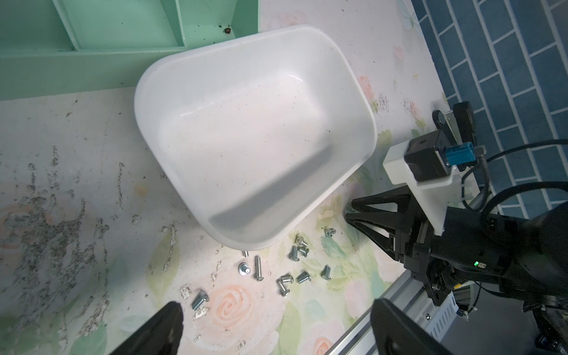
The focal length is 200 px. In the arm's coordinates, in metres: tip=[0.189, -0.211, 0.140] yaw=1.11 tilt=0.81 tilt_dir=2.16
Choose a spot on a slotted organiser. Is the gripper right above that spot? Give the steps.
Slotted organiser: at (122, 27)
Spot straight below the gripper: (219, 264)
Gap right in the image ≈ -0.103 m
Gap up in the image ≈ 0.197 m
Image right, in the arm's axes = (cos(yaw), sin(yaw)) = (cos(1.11), sin(1.11)) = (0.445, 0.896)
Image up, in the arm's axes = (-sin(yaw), cos(yaw)) = (-0.896, 0.445)
Move = gap right × image right + gap up × image up = -0.103 × (0.445, 0.896) + 0.197 × (-0.896, 0.445) = (-0.222, -0.005) m
New position = tip + move = (0.189, -0.211) + (-0.222, -0.005) = (-0.033, -0.216) m
Length of the move = √((-0.222)² + (-0.005)²) = 0.222 m
Lined up (within 0.02 m)? 0.222 ≥ 0.02, so no
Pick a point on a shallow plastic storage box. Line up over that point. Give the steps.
Shallow plastic storage box: at (246, 138)
Spot straight below the gripper: (219, 264)
Gap right in the image ≈ 0.021 m
Gap up in the image ≈ 0.135 m
Image right, in the arm's axes = (cos(yaw), sin(yaw)) = (cos(1.11), sin(1.11)) = (0.445, 0.896)
Image up, in the arm's axes = (-sin(yaw), cos(yaw)) = (-0.896, 0.445)
Move = gap right × image right + gap up × image up = 0.021 × (0.445, 0.896) + 0.135 × (-0.896, 0.445) = (-0.112, 0.079) m
New position = tip + move = (0.189, -0.211) + (-0.112, 0.079) = (0.077, -0.132) m
Length of the move = √((-0.112)² + 0.079²) = 0.137 m
Lined up already (within 0.02 m)? 0.137 ≥ 0.02, so no
